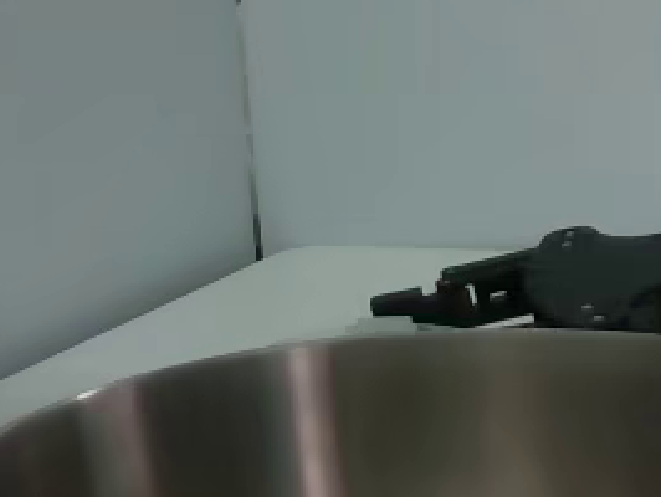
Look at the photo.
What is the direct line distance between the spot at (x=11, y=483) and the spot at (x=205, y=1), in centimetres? ~58.5 cm
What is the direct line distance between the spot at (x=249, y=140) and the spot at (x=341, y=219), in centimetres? ~7.6 cm
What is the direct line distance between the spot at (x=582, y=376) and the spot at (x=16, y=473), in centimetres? ~14.7 cm
